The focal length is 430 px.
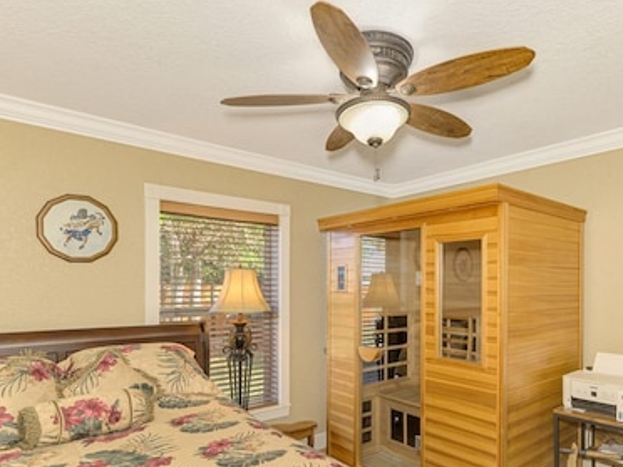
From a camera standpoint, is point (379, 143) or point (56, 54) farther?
point (56, 54)

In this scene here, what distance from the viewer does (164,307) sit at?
322 cm

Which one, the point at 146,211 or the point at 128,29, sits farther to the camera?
the point at 146,211

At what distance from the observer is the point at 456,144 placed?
317 centimetres

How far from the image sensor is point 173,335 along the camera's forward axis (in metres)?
3.01

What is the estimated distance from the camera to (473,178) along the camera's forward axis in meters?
3.70

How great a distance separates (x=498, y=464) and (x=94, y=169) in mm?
3083

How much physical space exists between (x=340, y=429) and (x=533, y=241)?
82.7 inches

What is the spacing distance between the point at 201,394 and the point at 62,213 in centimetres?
142

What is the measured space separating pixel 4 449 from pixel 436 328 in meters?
2.29

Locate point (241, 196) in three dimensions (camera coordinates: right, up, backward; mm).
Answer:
(-525, 270, -3532)

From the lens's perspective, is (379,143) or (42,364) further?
(42,364)

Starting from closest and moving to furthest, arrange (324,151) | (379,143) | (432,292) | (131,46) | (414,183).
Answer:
(379,143)
(131,46)
(432,292)
(324,151)
(414,183)

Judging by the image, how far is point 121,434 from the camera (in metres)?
2.03

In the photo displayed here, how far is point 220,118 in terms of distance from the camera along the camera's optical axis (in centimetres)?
288

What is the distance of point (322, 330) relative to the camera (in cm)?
377

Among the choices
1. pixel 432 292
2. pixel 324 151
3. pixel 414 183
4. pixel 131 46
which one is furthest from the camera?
pixel 414 183

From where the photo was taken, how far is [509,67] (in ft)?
4.88

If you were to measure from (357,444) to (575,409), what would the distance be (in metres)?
1.61

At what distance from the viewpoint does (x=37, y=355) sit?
2.46m

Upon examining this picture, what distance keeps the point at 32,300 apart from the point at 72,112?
45.9 inches

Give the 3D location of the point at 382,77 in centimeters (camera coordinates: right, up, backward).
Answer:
(31, 64, -186)

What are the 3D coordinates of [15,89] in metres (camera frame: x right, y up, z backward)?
(-1.58, 0.76, -2.63)
